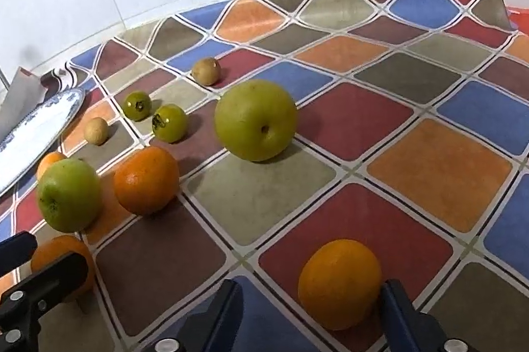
(1) Disregarding distance from the camera, which is smaller: the green apple @ (256, 113) or the small orange @ (338, 283)?
Solution: The small orange
(2) quick one: does the plate @ (49, 120) move right or left to get to the green apple @ (256, 113)?
Solution: Right
(3) How does the small orange @ (338, 283) compare with the plate @ (49, 120) in distance from the camera? Answer closer or farther.
Solution: Closer
(4) The small orange @ (338, 283) is the destination. Which way should the plate @ (49, 120) be pushed: left or right?
Solution: Right
(5) Imagine the robot picked up the plate @ (49, 120) and placed it at the green apple @ (256, 113). Would it have moved the object closer to the camera or farther from the camera?
Solution: Closer
(6) Is the green apple @ (256, 113) down or up from the small orange @ (338, 283) as it appears in the image?
Solution: Up
(7) The direction from the plate @ (49, 120) to the small orange @ (338, 283) in the image: down or up?
Solution: Down
